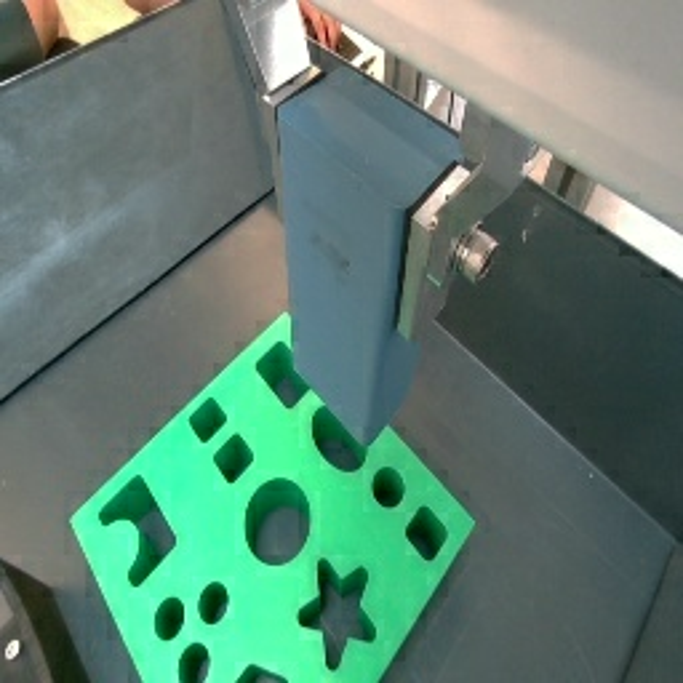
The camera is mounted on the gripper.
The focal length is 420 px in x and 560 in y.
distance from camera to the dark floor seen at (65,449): 41 centimeters
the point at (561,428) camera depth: 41 centimeters
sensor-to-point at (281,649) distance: 29 centimeters
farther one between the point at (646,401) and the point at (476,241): the point at (646,401)
